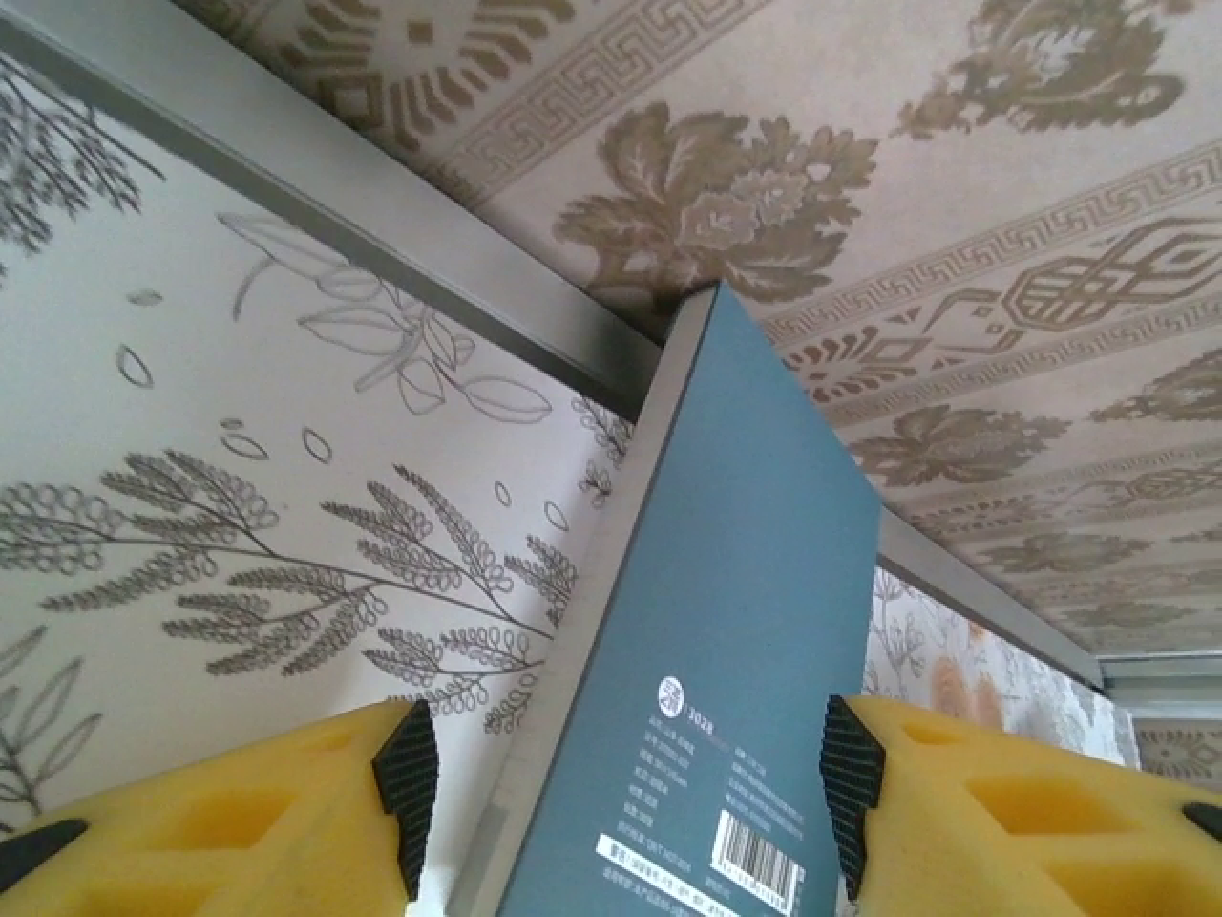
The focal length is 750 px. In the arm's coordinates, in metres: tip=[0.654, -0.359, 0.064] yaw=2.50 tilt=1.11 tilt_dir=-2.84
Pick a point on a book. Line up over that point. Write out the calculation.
Book: at (745, 631)
Spot straight below the gripper: (455, 736)
Offset right in the image ~ 0.063 m
Offset up in the image ~ 0.021 m
Image right, in the arm's axes = (cos(yaw), sin(yaw)) = (cos(2.50), sin(2.50)) = (-0.801, 0.598)
Image up, in the arm's axes = (-sin(yaw), cos(yaw)) = (-0.598, -0.801)
Move = offset right * image right + offset up * image up = 0.063 * (-0.801, 0.598) + 0.021 * (-0.598, -0.801) = (-0.063, 0.021) m
Goal = tip + move = (0.654, -0.359) + (-0.063, 0.021) = (0.591, -0.338) m
Length of the move = sqrt((-0.063)**2 + 0.021**2) = 0.066 m
Lined up before the move (within 0.02 m)? 0.066 >= 0.02, so no
